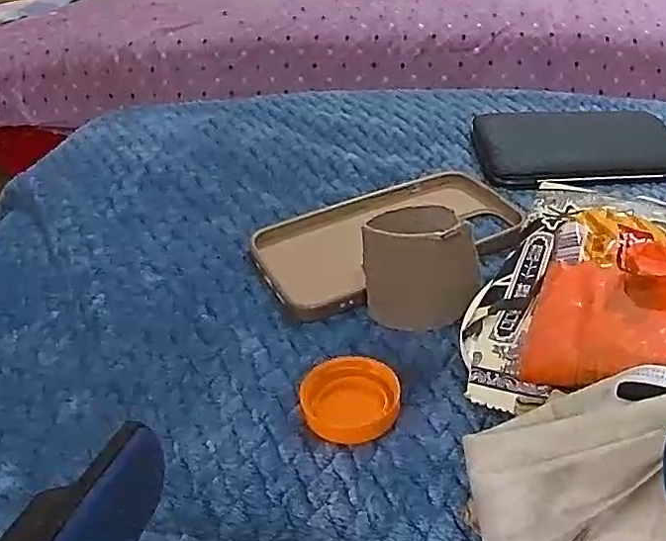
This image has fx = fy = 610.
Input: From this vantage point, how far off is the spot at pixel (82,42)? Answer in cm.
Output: 106.4
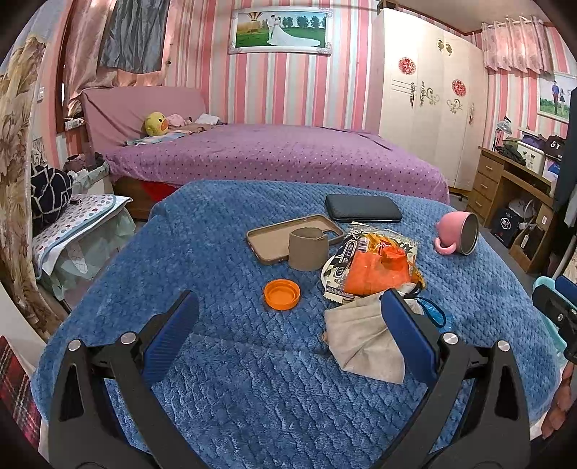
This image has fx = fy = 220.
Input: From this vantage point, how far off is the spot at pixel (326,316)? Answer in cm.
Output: 18.1
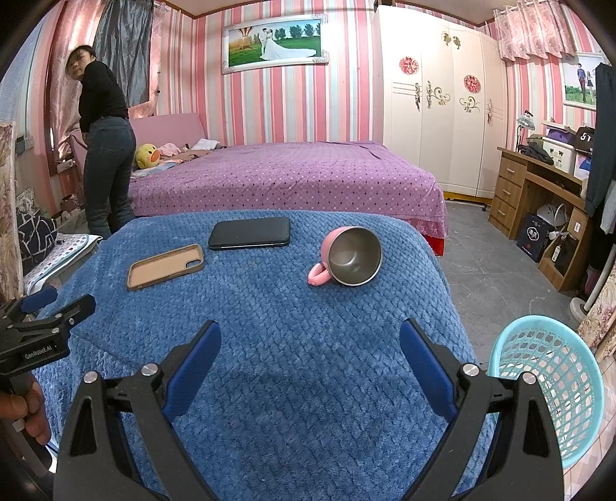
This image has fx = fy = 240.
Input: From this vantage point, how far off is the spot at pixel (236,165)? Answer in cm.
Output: 122.6
